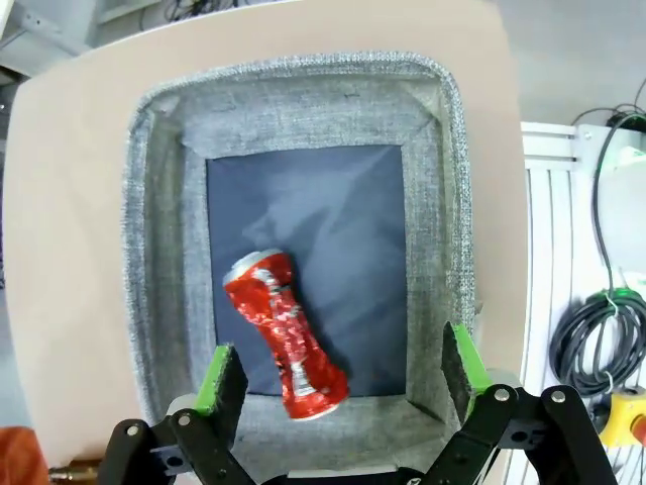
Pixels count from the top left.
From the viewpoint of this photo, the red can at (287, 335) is 248 millimeters away.
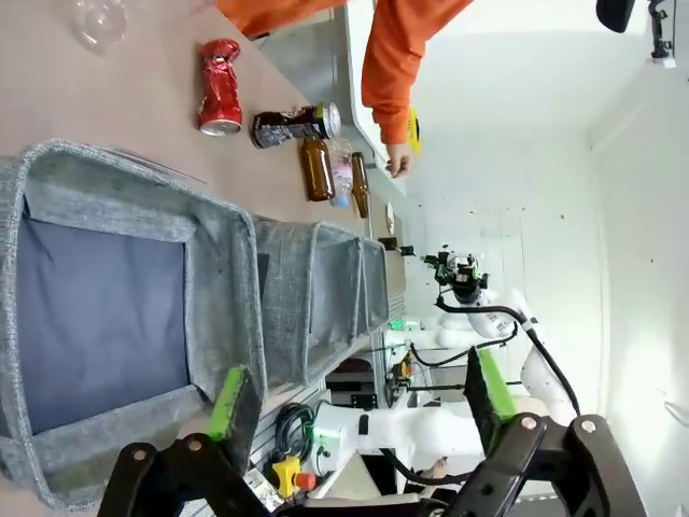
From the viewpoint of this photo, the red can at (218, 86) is 424 millimeters away.
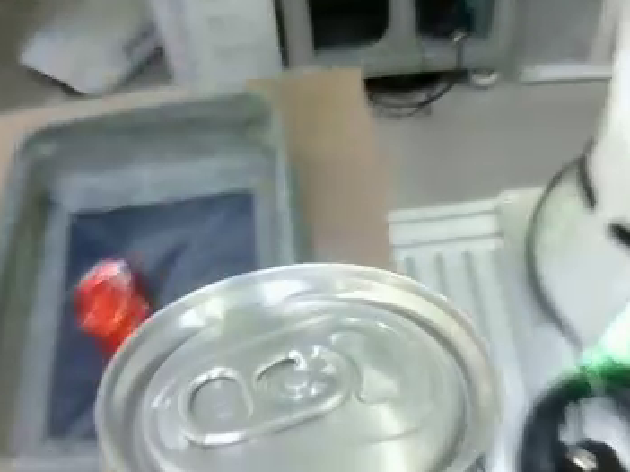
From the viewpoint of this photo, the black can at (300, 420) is 96 millimeters away.
